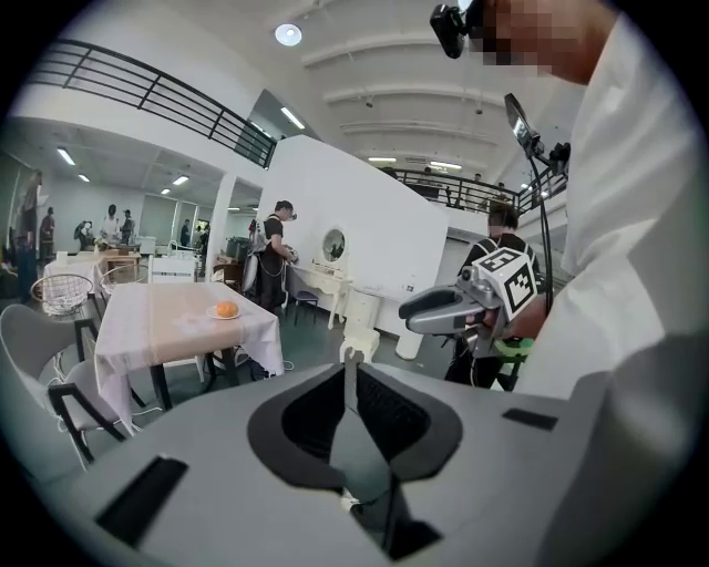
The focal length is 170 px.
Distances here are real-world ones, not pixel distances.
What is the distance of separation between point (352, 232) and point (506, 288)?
2.722 m

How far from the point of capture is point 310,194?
9.761 ft

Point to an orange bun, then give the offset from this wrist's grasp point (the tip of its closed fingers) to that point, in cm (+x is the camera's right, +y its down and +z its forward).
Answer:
(225,309), offset (-53.0, 5.5, 46.4)

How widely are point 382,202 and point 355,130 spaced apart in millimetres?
5101

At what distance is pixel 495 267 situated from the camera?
0.644ft

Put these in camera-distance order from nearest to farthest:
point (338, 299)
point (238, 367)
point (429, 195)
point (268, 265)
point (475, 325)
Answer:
point (475, 325) < point (238, 367) < point (268, 265) < point (338, 299) < point (429, 195)

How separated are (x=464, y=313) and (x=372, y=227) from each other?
260.5 centimetres

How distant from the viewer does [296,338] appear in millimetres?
1961

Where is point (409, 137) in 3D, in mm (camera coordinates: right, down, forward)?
(2101, -5595, 5068)

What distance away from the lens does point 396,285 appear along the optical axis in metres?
2.534

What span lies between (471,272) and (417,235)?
241.8cm

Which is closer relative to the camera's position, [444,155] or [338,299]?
[338,299]

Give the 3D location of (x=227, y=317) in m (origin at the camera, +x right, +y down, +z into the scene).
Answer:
(-0.520, 0.141, 0.582)

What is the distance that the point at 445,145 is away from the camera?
15.786 feet

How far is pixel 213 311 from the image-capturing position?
1.923 feet

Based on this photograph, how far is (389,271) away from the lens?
2.565 metres

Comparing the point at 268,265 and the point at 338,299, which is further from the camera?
the point at 338,299

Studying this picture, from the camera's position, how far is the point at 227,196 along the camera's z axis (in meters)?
2.722
